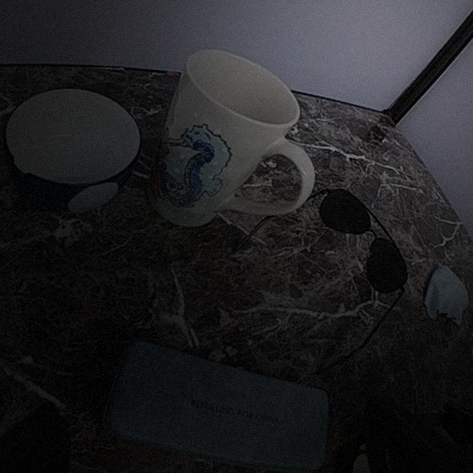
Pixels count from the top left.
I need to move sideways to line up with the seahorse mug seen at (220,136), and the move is 0.4 centimetres right.
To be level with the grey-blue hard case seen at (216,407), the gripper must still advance 9.3 centimetres.
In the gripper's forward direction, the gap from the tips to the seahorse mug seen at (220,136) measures 18.3 centimetres.
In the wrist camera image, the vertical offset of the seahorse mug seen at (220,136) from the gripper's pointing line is 4.9 centimetres up.
